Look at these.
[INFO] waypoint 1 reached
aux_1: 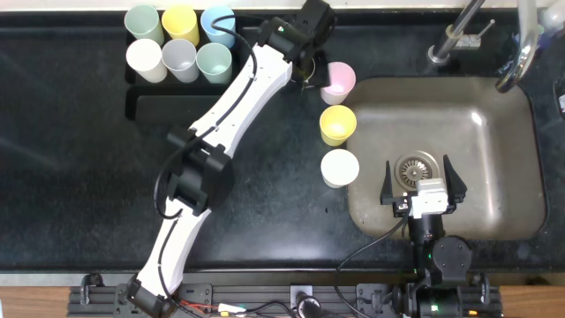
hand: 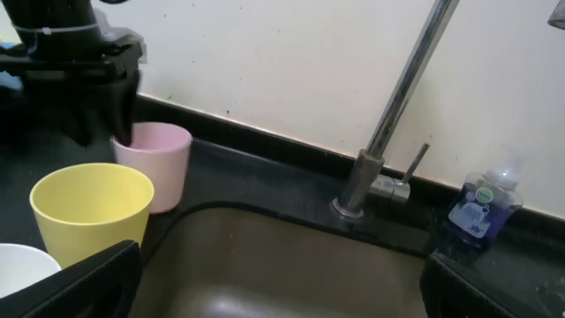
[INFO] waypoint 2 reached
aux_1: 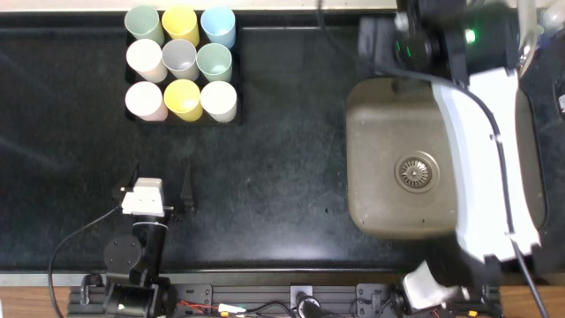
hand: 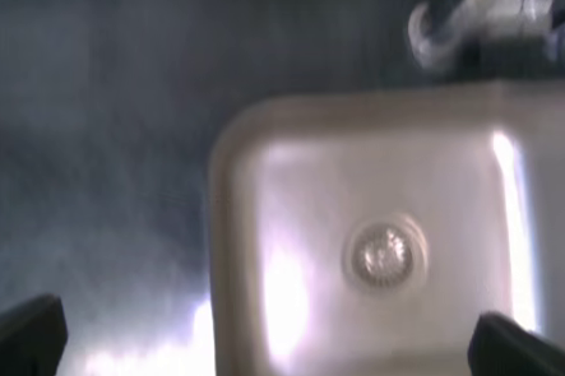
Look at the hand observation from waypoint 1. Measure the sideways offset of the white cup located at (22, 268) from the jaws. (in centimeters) Close to 18.4 centimetres to the left.
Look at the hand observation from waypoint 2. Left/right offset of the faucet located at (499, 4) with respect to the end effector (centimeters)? It's 19.6 centimetres to the right.
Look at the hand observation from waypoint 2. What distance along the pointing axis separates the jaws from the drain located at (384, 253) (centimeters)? About 25.0 centimetres along the axis.
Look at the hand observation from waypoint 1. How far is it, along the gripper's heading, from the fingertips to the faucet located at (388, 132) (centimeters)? About 30.2 centimetres, forward only.
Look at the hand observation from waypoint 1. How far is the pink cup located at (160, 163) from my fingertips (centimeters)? About 23.3 centimetres straight-line.
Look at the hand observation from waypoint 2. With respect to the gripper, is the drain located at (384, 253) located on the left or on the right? From what I can see, right.
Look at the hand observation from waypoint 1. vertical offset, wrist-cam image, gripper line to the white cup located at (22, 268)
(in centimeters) It's 8.6 centimetres down.
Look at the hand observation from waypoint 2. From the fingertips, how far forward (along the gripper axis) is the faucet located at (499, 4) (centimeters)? 32.5 centimetres or so.
